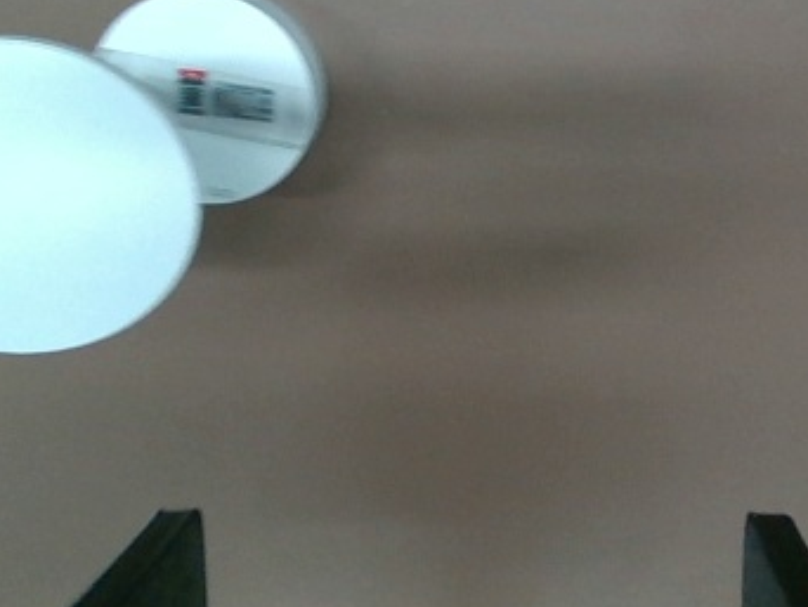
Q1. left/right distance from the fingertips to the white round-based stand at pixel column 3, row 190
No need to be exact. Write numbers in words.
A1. Seventeen centimetres to the left.

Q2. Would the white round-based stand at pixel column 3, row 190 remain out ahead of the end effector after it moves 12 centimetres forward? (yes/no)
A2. Yes.

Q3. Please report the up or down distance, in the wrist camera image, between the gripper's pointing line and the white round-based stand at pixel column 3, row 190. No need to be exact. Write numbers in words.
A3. Five centimetres up.

